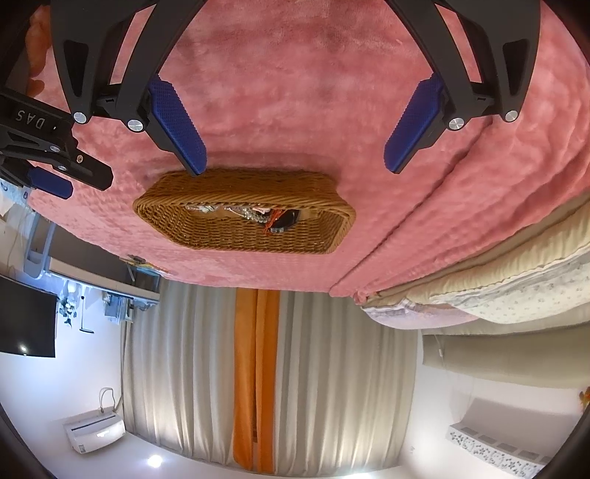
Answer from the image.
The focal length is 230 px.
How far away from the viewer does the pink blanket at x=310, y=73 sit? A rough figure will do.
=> Approx. 14 centimeters.
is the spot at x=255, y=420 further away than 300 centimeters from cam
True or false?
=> False.
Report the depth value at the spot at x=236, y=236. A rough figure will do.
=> Approx. 40 centimeters.
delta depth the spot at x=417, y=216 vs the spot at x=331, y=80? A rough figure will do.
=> Approx. 19 centimeters.
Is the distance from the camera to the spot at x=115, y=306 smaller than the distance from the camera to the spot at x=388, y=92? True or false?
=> False.
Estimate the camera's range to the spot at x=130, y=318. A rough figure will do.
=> Approx. 185 centimeters.
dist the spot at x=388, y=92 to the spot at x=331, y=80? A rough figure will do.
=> Approx. 5 centimeters.
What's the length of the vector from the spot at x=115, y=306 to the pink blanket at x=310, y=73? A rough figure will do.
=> Approx. 252 centimeters.
